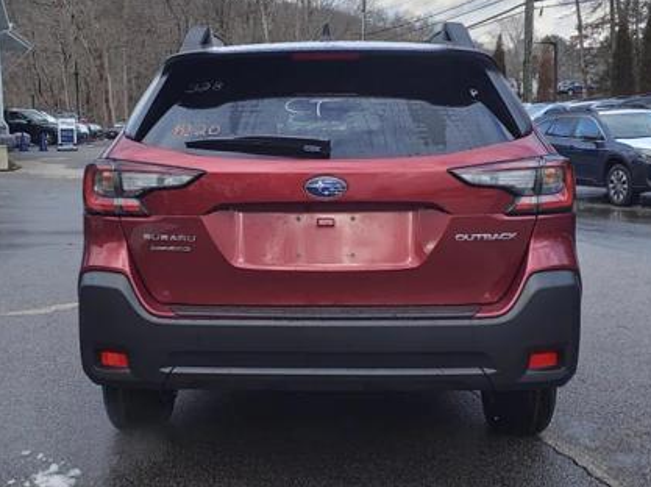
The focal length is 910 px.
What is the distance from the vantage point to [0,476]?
12.4ft

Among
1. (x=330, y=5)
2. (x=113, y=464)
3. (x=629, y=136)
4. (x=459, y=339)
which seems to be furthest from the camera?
(x=330, y=5)

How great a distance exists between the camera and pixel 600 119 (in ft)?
54.3

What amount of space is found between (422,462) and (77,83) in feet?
232

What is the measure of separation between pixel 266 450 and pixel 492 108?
1825 millimetres

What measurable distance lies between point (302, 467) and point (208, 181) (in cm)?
140

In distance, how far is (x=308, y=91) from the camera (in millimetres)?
3599

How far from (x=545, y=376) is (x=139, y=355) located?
1516mm

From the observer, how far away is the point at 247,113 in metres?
3.55

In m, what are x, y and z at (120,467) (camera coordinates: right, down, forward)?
(-0.89, 0.97, 3.90)

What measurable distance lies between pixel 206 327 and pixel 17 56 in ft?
210

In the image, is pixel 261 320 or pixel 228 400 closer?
pixel 261 320

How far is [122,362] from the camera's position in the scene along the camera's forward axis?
339cm

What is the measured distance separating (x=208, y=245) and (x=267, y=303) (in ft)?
0.99

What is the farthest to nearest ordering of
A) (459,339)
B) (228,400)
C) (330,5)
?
(330,5) → (228,400) → (459,339)

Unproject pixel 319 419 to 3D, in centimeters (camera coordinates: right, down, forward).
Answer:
(-3, 89, 455)

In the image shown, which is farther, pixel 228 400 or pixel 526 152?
pixel 228 400

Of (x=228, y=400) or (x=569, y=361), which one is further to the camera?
(x=228, y=400)

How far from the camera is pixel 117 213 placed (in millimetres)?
3362

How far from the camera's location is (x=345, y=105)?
11.6ft

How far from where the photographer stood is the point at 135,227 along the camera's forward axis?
334cm

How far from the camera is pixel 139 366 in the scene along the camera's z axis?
3.35 m

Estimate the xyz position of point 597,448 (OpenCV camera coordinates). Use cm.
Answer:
(124, 94, 415)
